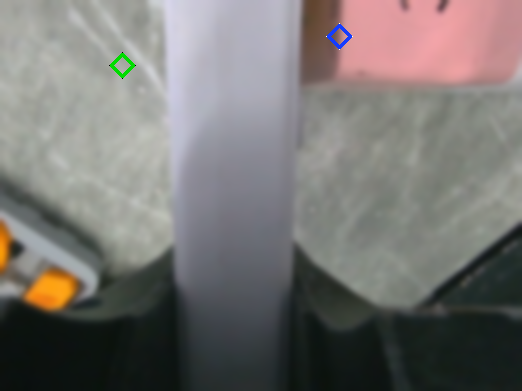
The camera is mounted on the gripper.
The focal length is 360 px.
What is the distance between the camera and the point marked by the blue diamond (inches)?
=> 4.0 inches from the camera.
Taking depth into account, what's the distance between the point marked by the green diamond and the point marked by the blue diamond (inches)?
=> I get 5.5 inches.
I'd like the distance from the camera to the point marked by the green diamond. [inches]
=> Depth: 7.7 inches.
